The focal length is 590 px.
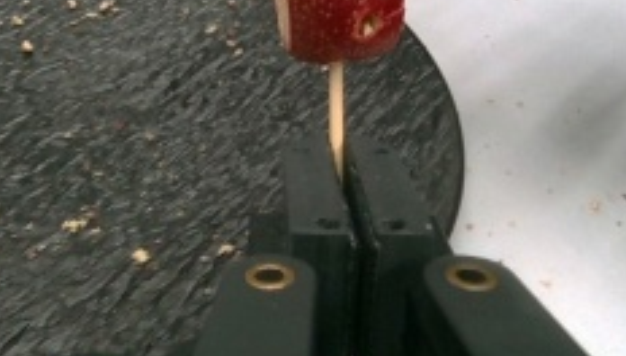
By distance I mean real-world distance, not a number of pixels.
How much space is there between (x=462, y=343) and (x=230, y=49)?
0.179 metres

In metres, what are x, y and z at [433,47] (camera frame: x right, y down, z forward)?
(0.053, -0.059, 0.263)

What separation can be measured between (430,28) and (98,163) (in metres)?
0.167

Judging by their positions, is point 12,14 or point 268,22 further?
point 268,22

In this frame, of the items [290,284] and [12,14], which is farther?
[12,14]

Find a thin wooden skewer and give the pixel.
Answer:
[338, 106]

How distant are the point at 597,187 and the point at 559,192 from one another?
1.7 centimetres

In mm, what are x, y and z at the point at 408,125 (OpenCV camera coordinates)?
(32, -18, 200)

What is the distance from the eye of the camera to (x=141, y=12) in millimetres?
224

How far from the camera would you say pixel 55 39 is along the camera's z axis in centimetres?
20.6

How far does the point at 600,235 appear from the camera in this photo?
21.0cm

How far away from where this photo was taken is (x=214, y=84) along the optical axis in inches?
8.23

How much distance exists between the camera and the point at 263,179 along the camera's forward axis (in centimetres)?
18.5

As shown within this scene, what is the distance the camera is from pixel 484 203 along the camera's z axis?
21.0 cm

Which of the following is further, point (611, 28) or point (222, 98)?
point (611, 28)

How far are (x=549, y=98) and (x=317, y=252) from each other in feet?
0.681

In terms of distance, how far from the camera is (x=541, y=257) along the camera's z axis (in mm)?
200

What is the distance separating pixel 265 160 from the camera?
0.191 meters
